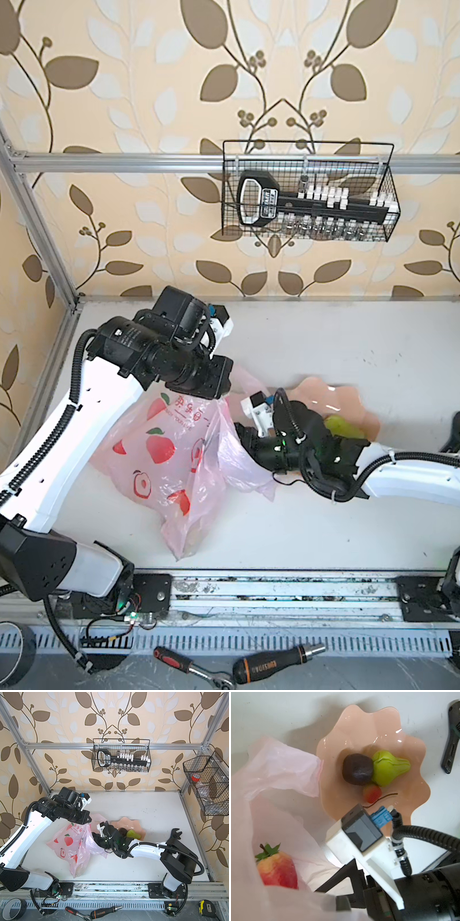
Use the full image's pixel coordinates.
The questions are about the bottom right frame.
estimated width of the dark plum @ (357, 769) (inches) ... 2.5
distance from camera to the dark plum @ (357, 769) (inches) ... 13.9
camera-to-peach bowl @ (357, 728) distance (inches) ... 14.0
the green pear @ (388, 771) depth (inches) ... 14.6
the small red fruit @ (371, 791) distance from viewpoint (inches) ... 15.2
